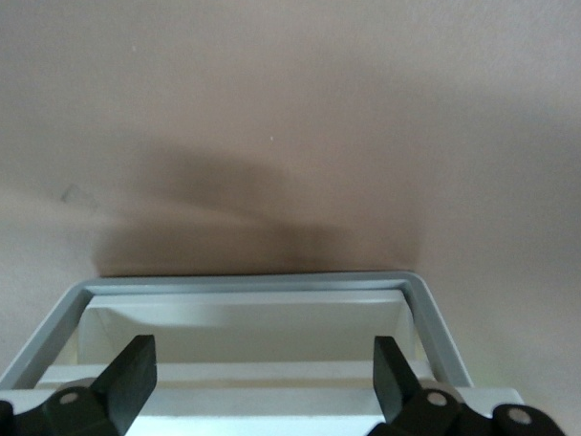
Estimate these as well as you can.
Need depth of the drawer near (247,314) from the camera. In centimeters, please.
30cm

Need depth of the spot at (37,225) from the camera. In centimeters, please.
29cm

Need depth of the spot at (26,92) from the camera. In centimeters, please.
23cm

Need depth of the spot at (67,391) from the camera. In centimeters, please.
10cm

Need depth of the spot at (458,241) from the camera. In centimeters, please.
28cm

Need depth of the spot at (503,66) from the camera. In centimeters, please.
22cm

